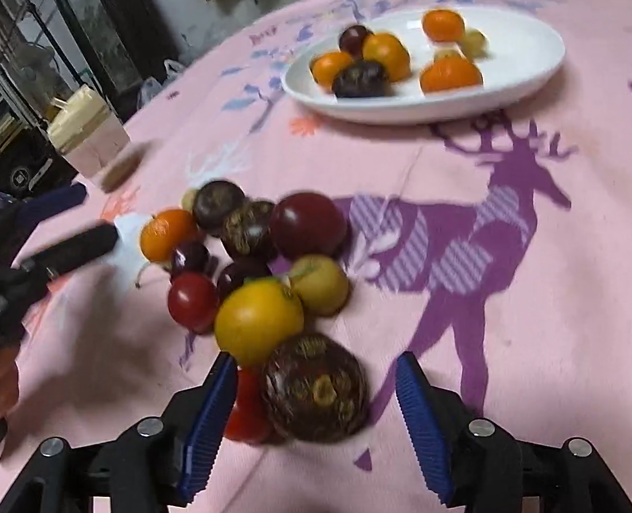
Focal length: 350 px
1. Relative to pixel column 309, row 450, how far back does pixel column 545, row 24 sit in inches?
3.6 inches
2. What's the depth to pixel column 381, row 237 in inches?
7.0 inches
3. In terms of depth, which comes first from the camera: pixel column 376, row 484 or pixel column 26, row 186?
pixel column 376, row 484
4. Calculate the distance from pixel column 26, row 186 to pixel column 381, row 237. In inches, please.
166.4 inches
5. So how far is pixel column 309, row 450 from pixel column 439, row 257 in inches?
4.1 inches
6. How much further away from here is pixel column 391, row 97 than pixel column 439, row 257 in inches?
3.9 inches
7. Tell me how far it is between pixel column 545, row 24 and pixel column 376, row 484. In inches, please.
14.3 inches
